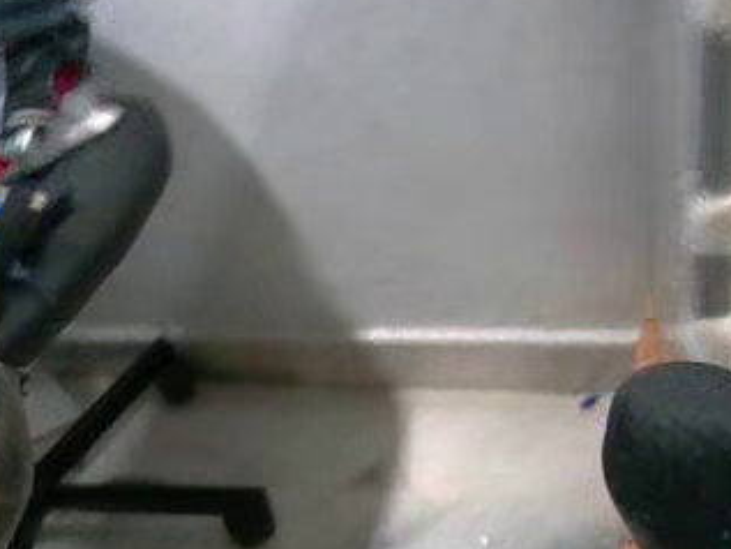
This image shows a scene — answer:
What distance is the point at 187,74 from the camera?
103.0 cm

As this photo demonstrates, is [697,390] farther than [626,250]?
No

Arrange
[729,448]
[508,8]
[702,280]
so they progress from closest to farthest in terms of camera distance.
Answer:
[729,448]
[702,280]
[508,8]

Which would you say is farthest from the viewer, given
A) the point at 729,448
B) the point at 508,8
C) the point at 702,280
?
the point at 508,8

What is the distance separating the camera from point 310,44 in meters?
0.980

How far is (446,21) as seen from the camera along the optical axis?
939 millimetres

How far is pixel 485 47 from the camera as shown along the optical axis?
94.5cm

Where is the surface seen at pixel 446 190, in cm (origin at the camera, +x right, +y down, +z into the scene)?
(8.4, -8.9, 104.0)

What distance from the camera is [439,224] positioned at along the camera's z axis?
1068 millimetres

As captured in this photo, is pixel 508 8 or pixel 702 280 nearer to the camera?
pixel 702 280

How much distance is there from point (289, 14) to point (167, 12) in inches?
5.30

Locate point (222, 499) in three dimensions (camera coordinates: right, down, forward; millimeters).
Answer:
(-157, 247, 1002)

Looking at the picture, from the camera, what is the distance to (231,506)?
1.001 m

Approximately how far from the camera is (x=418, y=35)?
950 millimetres

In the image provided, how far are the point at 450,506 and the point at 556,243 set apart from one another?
31.2 centimetres

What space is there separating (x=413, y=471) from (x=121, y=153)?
1.650 ft

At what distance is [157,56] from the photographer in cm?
102.4

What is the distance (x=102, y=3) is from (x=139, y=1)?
0.146 feet

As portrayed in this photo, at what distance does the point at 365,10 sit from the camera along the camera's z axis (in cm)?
94.8

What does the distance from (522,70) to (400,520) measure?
49.3 cm

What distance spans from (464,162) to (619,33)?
196 millimetres

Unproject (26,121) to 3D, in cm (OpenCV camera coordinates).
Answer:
(-30.9, -14.0, 83.8)

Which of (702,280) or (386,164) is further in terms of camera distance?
(386,164)
